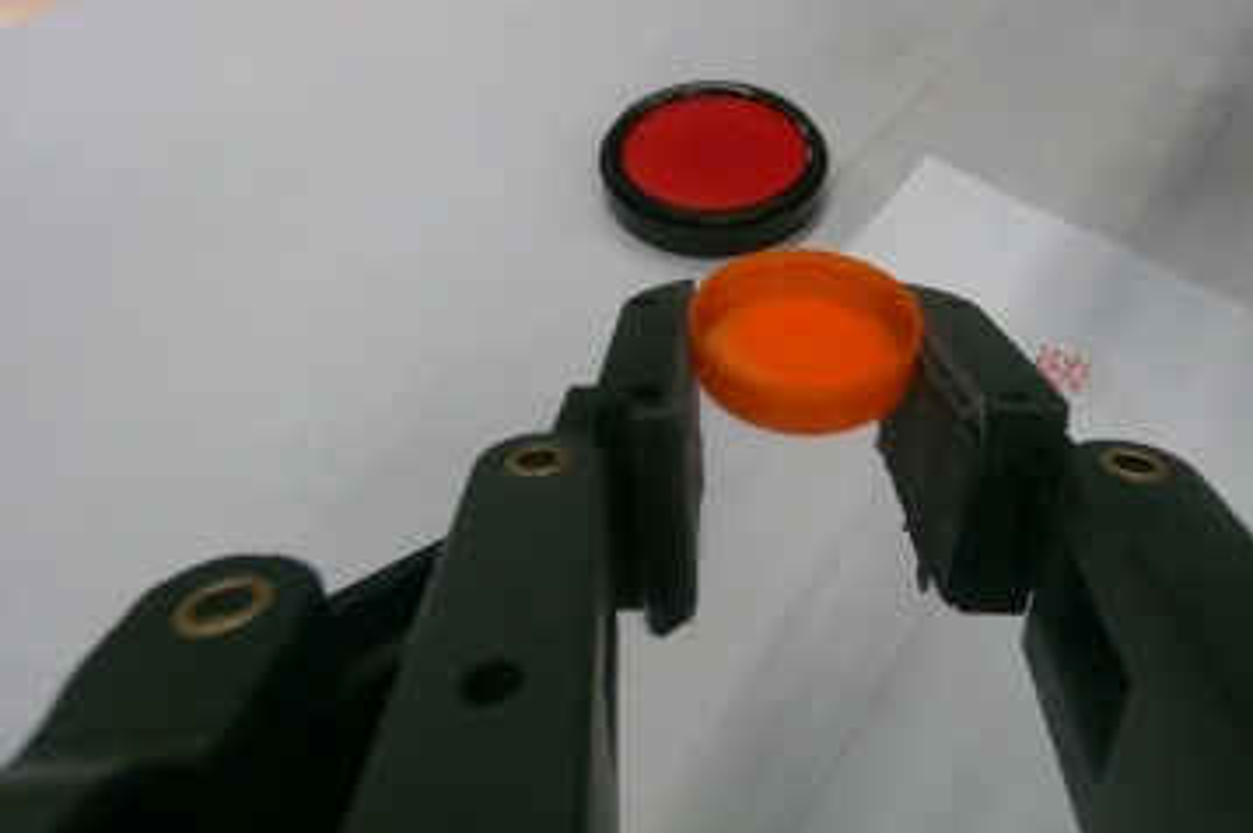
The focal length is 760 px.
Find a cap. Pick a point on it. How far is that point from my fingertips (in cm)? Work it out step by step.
Where the fingertips would meet: pixel (775, 387), depth ≈ 10.8 cm
Cap: pixel (806, 337), depth ≈ 8.3 cm
Ahead = object depth − fingertip depth = 8.3 − 10.8 = -2.5 cm
Right of the fingertips ≈ 0.2 cm
Down from the fingertips ≈ -0.4 cm
Distance = √(ahead² + right² + down²) = √((-2.5)² + 0.2² + (-0.4)²) = 2.5 cm
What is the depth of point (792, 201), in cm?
21.8
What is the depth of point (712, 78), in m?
0.271
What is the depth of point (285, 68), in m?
0.272
